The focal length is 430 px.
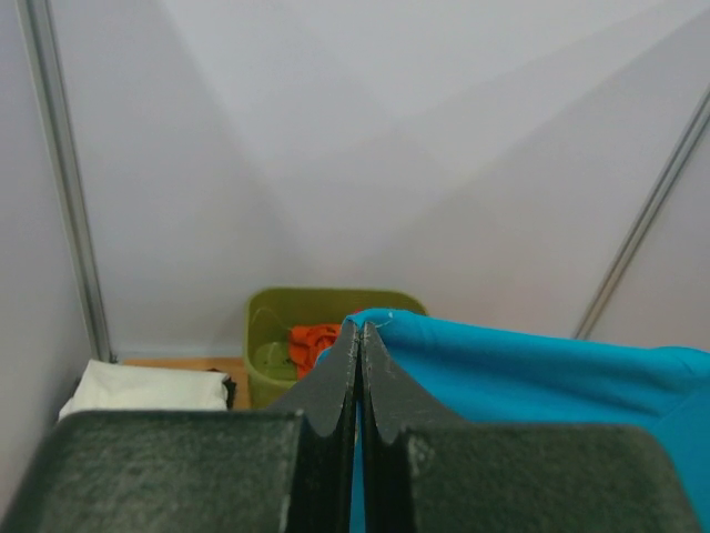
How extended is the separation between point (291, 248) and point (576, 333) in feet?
2.78

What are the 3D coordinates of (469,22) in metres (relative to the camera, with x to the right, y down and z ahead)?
(0.180, -0.415, 0.722)

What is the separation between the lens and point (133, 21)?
2.027ft

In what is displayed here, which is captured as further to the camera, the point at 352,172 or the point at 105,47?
the point at 352,172

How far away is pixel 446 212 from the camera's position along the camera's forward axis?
0.91 meters

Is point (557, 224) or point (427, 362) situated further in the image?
point (557, 224)

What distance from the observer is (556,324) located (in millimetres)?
1182

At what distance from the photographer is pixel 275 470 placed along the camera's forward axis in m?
0.03

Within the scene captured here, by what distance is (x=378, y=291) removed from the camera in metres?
0.97

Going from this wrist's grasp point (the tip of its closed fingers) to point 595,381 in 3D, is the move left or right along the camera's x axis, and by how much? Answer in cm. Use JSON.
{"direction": "right", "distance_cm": 10.0}

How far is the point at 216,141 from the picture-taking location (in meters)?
0.74

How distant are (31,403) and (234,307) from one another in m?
0.39

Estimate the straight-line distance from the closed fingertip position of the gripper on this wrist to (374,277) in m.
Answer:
0.82

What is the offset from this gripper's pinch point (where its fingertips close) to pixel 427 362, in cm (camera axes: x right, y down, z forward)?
(2.5, 1.4, 1.3)

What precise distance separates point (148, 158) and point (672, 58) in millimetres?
992

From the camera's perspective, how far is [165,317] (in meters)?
0.91

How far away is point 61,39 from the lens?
2.003 ft

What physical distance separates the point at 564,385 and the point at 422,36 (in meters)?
0.69

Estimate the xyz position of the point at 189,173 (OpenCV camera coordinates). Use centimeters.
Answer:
(-30.4, -16.8, 75.6)

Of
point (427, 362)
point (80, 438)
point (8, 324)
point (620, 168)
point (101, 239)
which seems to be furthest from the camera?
point (620, 168)

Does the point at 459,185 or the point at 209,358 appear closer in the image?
the point at 459,185

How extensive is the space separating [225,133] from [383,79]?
0.935 feet

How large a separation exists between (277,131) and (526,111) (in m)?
0.47

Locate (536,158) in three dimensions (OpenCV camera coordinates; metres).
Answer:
(0.358, -0.230, 0.888)

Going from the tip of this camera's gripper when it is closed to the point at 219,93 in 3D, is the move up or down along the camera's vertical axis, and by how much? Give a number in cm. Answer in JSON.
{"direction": "up", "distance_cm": 30.5}

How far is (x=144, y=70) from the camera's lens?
65.4 cm

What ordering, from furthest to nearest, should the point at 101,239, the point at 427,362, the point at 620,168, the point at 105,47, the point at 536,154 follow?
the point at 620,168, the point at 536,154, the point at 101,239, the point at 105,47, the point at 427,362
